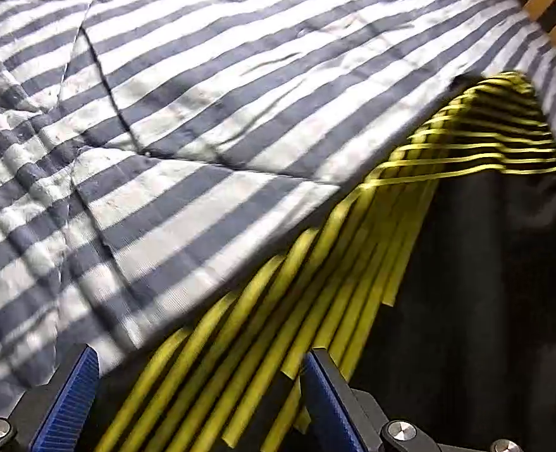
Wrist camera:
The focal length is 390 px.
The bed @ (8,133) has a depth from the camera of 0.130 m.
For the spot at (348,326) versus the spot at (293,126), the deeper object is the spot at (293,126).
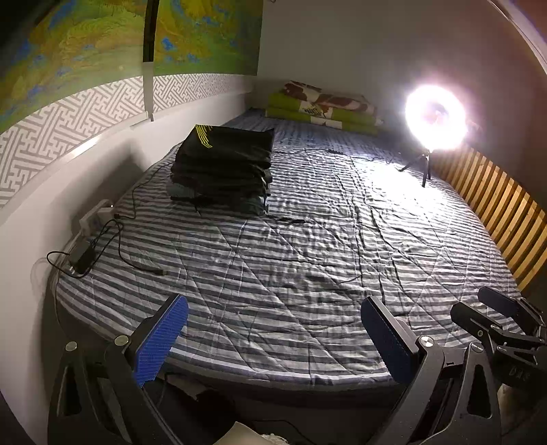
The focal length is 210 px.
The striped bed @ (291,260) has a depth from the camera of 0.421 m.
For the small tripod @ (434,116) versus the spot at (403,294), the deeper object is the small tripod @ (434,116).
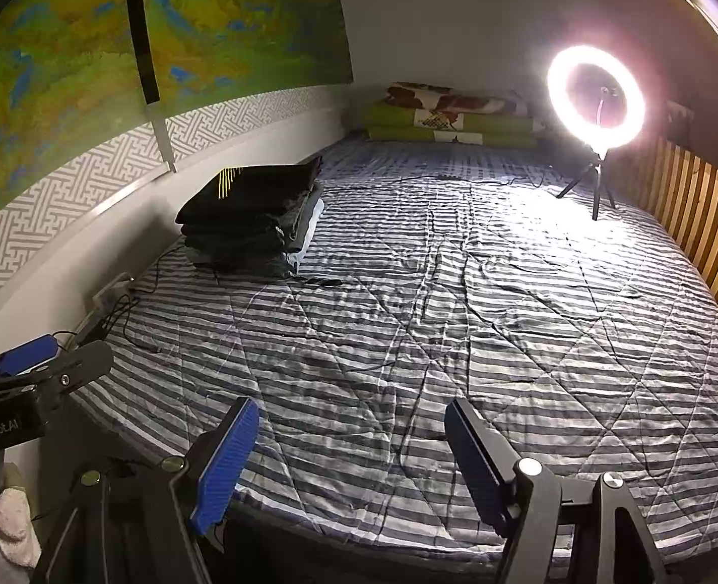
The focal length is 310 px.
The spot at (333,354) has a depth from the camera of 0.398 m.
For the striped bed @ (450,324) versus the spot at (193,477), the deeper object is the striped bed @ (450,324).
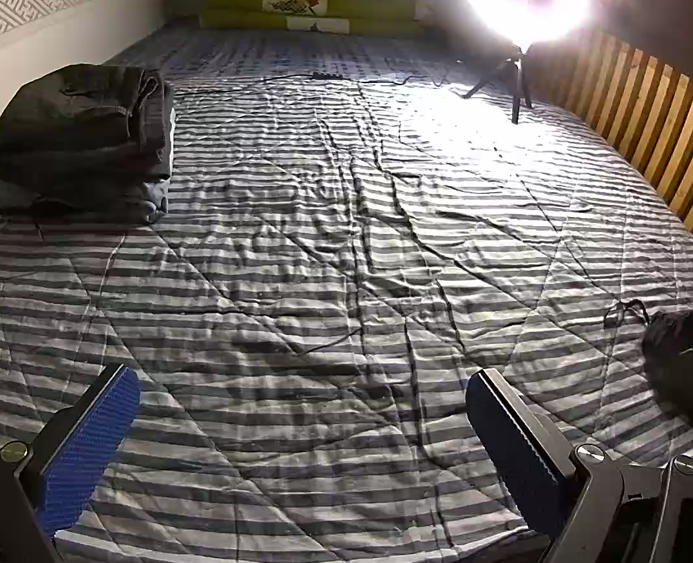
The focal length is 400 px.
The bed @ (301,211) has a depth from the camera of 0.471 m.
For the spot at (129,214) versus the spot at (289,86), the deeper object is the spot at (289,86).
